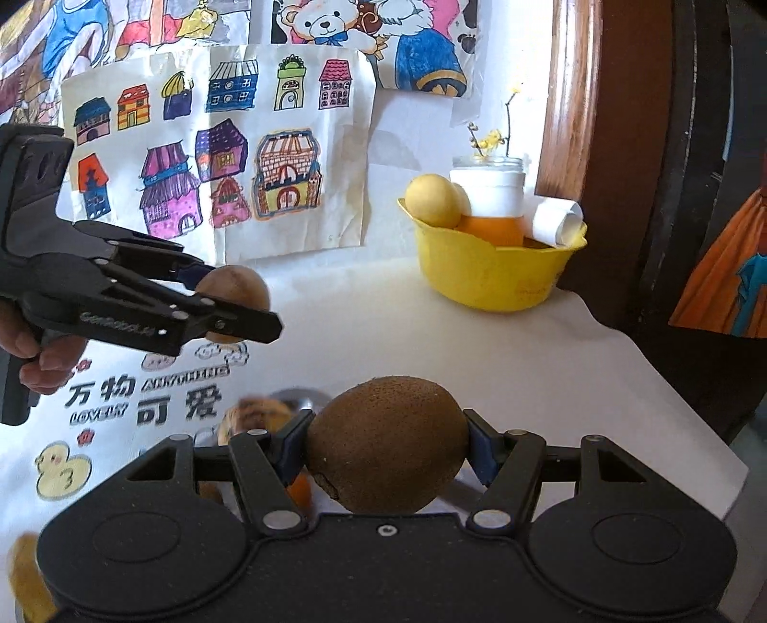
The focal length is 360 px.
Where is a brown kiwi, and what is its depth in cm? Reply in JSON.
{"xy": [389, 442], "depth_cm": 10.1}
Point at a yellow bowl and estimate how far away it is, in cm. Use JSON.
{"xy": [480, 275], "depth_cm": 33.2}
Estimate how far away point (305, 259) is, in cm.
44.0
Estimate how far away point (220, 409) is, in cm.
25.5
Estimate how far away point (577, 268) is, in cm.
44.3
